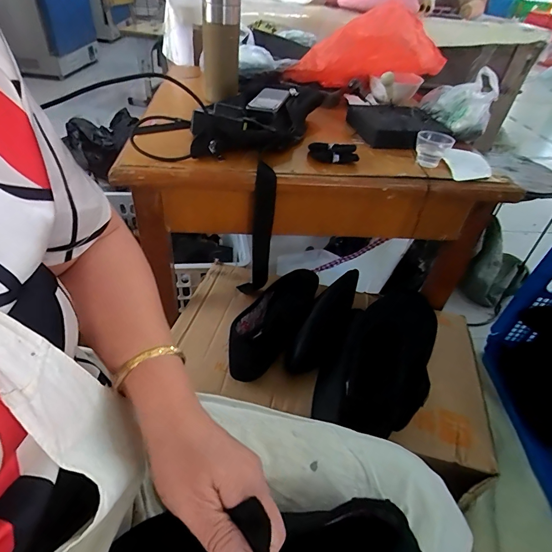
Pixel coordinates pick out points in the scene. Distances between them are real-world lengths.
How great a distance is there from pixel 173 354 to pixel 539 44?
1306mm

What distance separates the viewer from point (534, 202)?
139.1 cm

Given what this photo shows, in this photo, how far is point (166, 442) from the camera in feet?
0.804

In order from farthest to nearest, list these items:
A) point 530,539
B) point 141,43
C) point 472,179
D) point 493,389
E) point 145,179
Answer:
point 141,43 → point 493,389 → point 530,539 → point 472,179 → point 145,179

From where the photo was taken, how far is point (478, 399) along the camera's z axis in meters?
0.606

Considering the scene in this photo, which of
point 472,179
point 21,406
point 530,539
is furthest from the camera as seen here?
point 530,539

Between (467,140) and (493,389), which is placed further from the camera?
(493,389)

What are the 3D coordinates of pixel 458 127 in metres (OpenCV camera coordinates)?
(0.332, -0.270, 0.659)

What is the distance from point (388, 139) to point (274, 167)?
0.734 feet

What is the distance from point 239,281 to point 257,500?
21.83 inches

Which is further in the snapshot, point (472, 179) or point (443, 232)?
point (443, 232)

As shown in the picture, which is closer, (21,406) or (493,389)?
(21,406)

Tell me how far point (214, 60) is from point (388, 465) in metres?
0.735

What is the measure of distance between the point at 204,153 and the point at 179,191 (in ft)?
0.221

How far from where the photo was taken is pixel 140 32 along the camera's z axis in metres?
2.111

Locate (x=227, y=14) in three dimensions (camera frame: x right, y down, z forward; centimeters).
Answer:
(-8.9, -48.2, 66.7)

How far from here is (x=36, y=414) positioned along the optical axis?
0.614 feet

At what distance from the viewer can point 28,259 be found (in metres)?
0.176

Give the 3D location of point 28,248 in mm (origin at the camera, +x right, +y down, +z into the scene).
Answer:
(-120, -13, 176)

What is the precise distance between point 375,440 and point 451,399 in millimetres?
267

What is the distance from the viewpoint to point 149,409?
26.1cm

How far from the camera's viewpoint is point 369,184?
1.798 feet

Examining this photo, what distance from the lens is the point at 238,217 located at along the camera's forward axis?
57.3 cm
